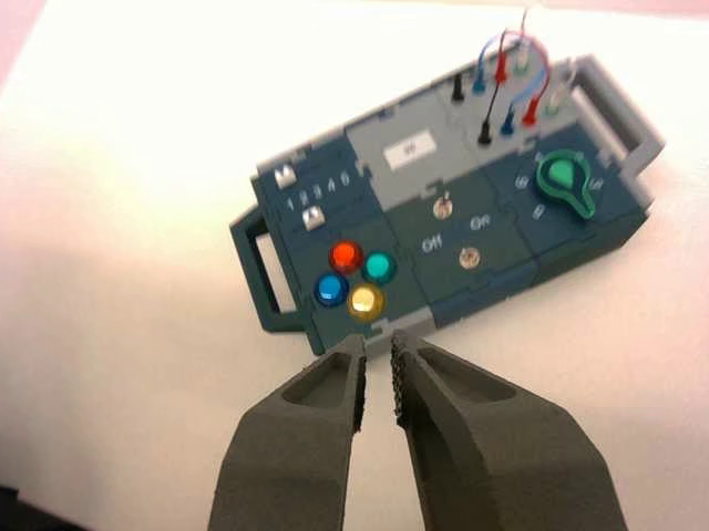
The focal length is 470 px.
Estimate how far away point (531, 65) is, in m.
0.461
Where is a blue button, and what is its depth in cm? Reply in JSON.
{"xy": [332, 284], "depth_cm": 42.2}
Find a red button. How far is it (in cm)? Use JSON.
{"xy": [346, 254], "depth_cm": 42.8}
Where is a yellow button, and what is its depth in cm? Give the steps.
Location: (366, 298)
Edges: (366, 283), (366, 321)
Size in the image = 321 - 283 = 38 px
Real size ≈ 3.3 cm
Distance from the camera = focal length * real size / size in the image = 470 * 3.3 / 38 = 40.8 cm
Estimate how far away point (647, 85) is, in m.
0.516
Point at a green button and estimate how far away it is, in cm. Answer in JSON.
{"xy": [379, 270], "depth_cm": 41.7}
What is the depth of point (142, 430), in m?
0.517
